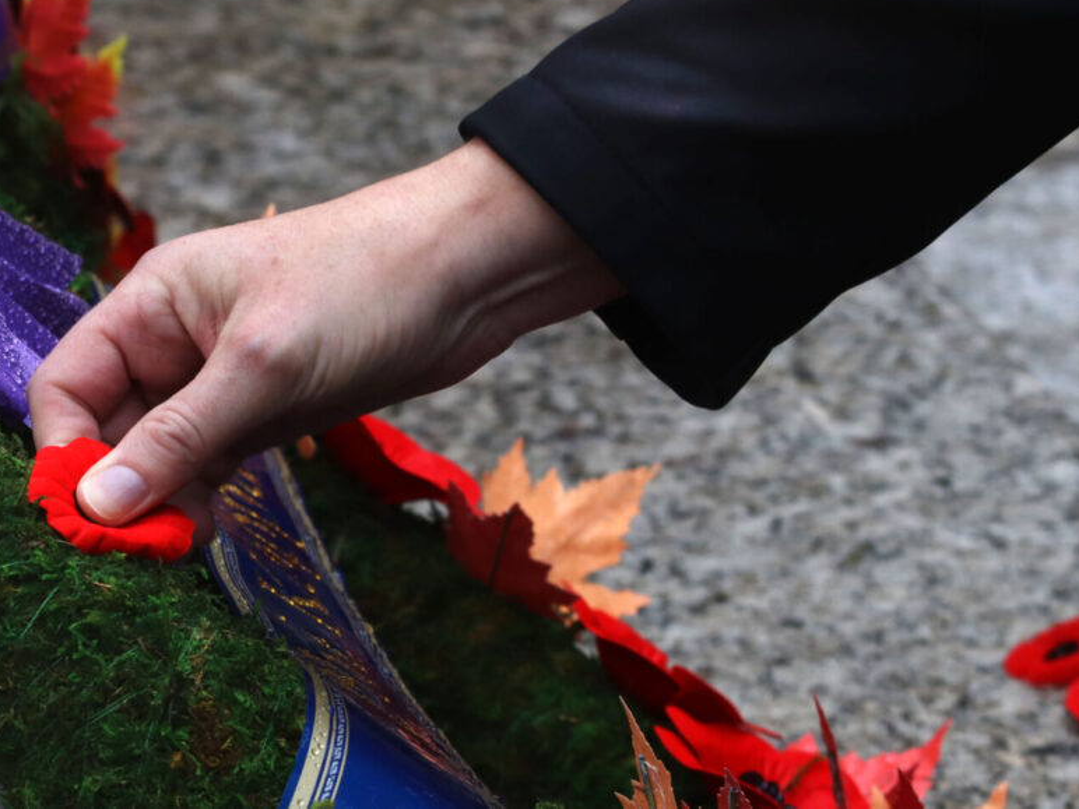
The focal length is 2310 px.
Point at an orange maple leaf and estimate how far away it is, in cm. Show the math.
Pixel: (575, 523)
Endpoints: (499, 461), (650, 600)
Span in pixels = √((650 − 499)² + (600 − 461)²) = 205 px
Real span ≈ 6.5 cm
Distance = focal length × real span / span in pixels = 2310 × 6.5 / 205 = 73.2 cm
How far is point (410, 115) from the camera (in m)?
1.058
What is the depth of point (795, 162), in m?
0.530
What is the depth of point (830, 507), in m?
0.852
